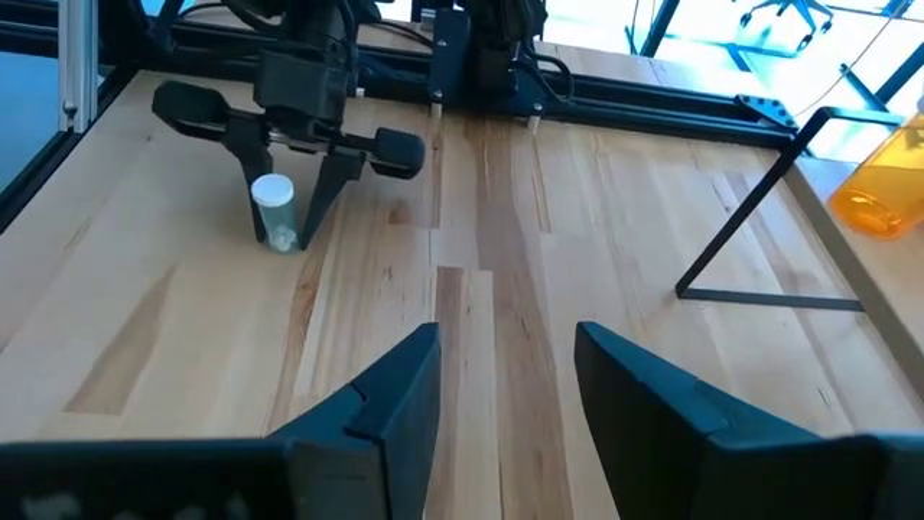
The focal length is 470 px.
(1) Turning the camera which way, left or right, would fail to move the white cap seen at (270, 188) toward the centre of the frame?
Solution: right
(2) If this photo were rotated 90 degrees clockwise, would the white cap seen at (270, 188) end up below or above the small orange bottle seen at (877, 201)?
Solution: above
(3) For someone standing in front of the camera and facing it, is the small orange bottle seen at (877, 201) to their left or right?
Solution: left
